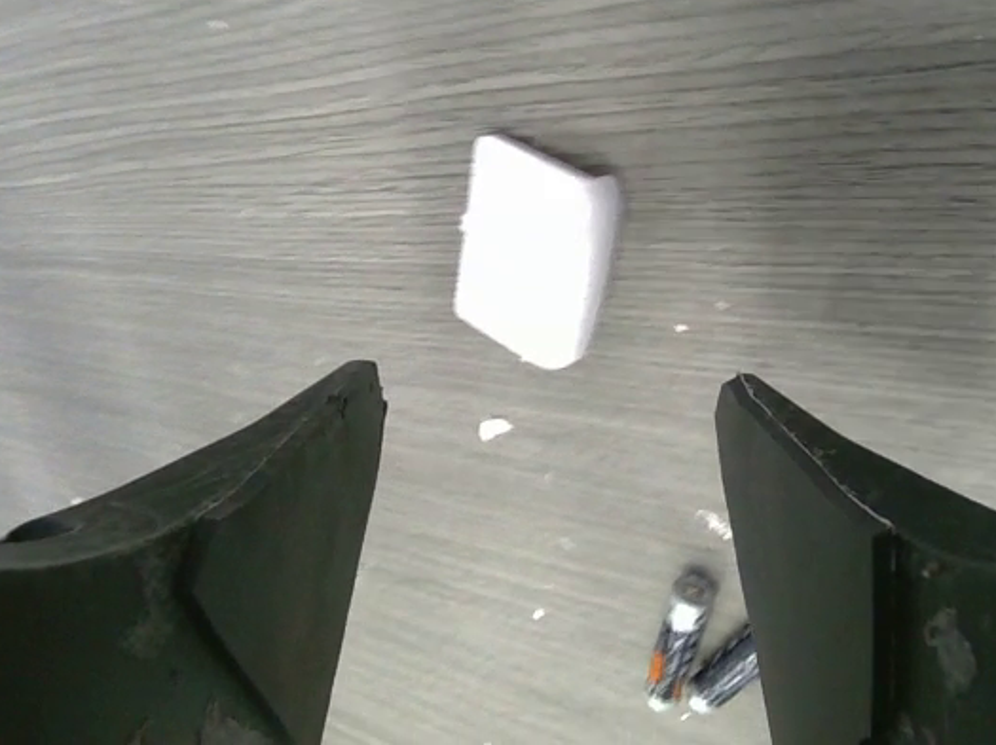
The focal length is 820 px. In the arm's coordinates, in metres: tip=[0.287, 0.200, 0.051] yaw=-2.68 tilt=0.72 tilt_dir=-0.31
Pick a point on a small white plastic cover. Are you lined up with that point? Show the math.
Small white plastic cover: pixel (537, 249)
Going straight down, the gripper lands at: (649, 307)
Offset right in the picture ≈ -0.026 m
Offset up in the picture ≈ 0.010 m
Picture right, in the arm's axes = (cos(yaw), sin(yaw)) = (cos(-2.68), sin(-2.68)) = (-0.895, -0.445)
Picture up, in the arm's axes = (-sin(yaw), cos(yaw)) = (0.445, -0.895)
Move = offset right · picture right + offset up · picture up = -0.026 · (-0.895, -0.445) + 0.010 · (0.445, -0.895) = (0.028, 0.003) m
New position = tip + move = (0.287, 0.200) + (0.028, 0.003) = (0.315, 0.203) m
Length of the move = √(0.028² + 0.003²) = 0.028 m
Lined up (within 0.02 m)? 0.028 ≥ 0.02, so no
